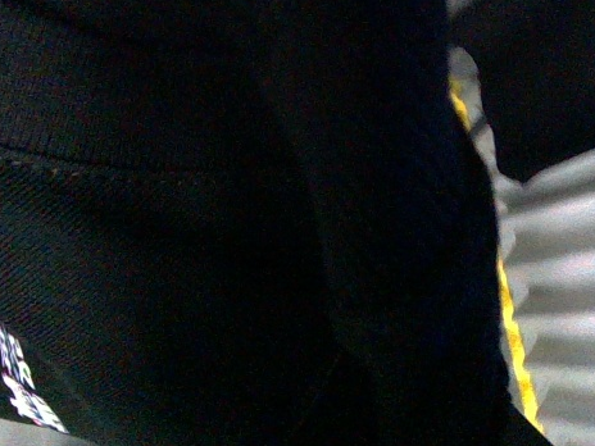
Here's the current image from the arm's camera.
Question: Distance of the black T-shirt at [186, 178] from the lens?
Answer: 89 mm

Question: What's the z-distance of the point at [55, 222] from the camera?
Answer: 92 mm

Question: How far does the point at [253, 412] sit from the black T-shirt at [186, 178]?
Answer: 47 mm

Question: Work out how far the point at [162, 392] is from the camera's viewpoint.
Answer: 102 mm

